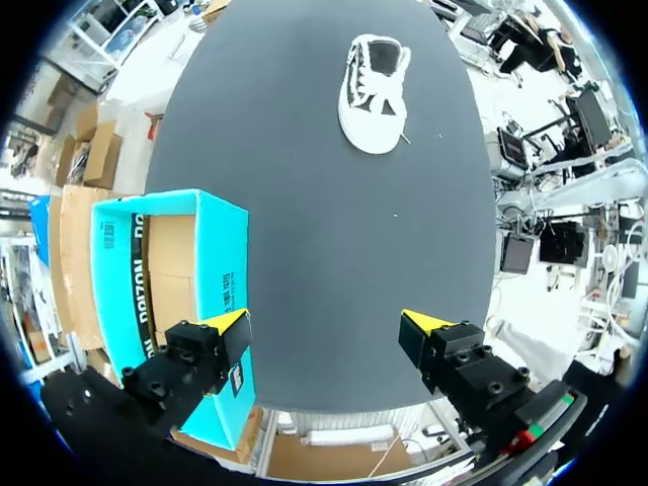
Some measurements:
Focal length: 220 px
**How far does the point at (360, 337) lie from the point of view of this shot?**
317 millimeters.

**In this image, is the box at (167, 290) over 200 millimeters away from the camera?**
Yes.

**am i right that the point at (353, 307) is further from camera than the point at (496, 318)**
No.

